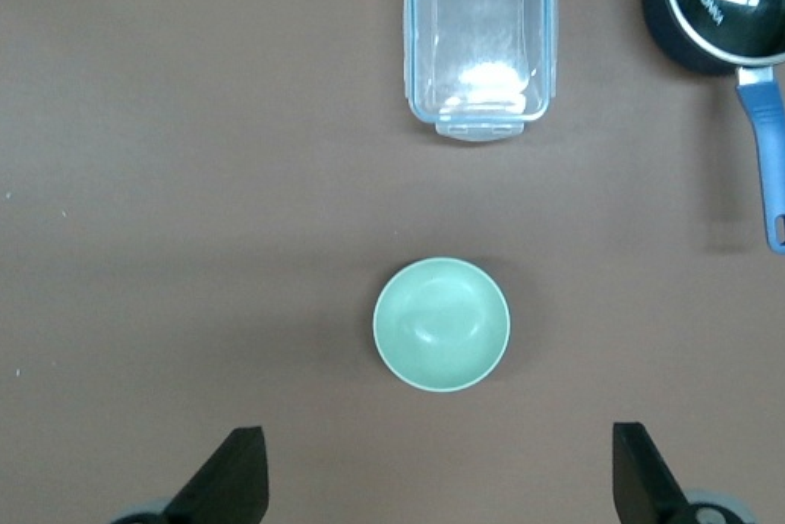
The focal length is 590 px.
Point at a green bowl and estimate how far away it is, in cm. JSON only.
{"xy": [439, 310], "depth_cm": 61.3}
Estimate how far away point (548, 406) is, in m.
0.630
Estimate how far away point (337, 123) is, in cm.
60.7
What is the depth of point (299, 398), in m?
0.625
